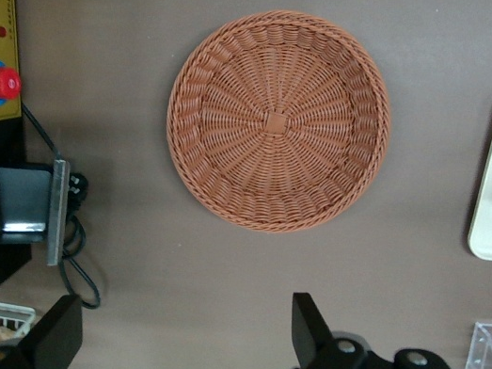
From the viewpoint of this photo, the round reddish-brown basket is 0.523 m away.
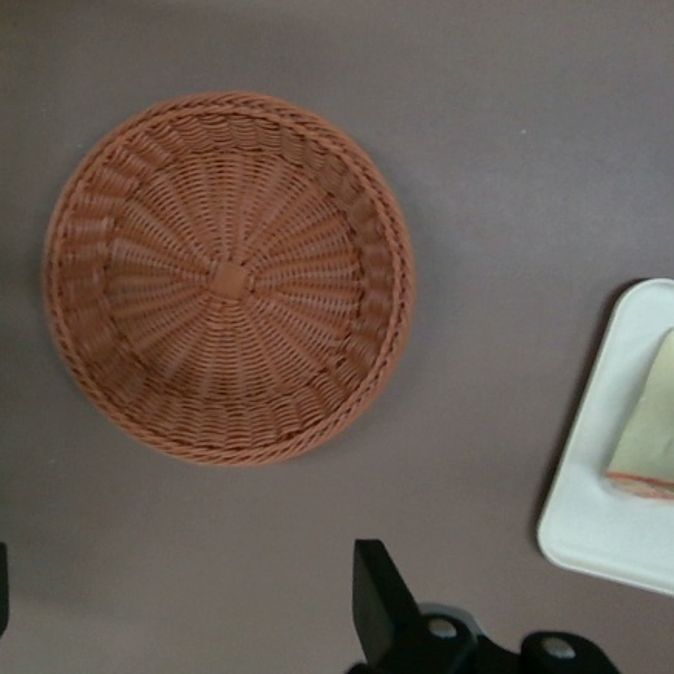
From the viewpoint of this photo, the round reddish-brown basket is 0.509 m away.
